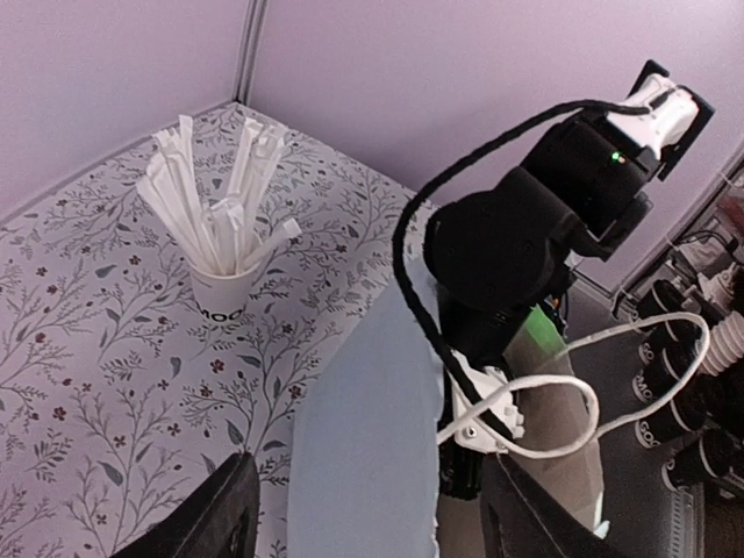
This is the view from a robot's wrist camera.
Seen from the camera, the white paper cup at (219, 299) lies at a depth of 41.6cm.
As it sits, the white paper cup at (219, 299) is 9.8cm tall.
